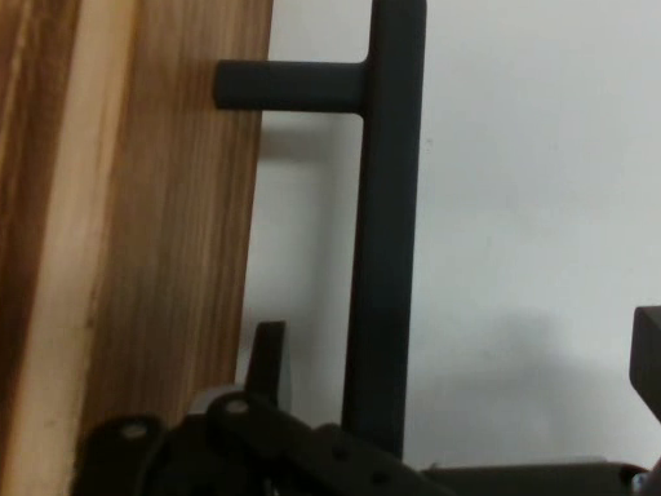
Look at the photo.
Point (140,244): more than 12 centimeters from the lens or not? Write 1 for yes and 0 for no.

1

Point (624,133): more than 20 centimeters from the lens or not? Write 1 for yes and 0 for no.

1

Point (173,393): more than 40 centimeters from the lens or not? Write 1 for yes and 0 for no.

0

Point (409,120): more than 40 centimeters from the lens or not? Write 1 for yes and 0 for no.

0

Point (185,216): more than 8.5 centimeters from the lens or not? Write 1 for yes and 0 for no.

1

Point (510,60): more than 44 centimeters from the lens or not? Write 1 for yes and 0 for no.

0

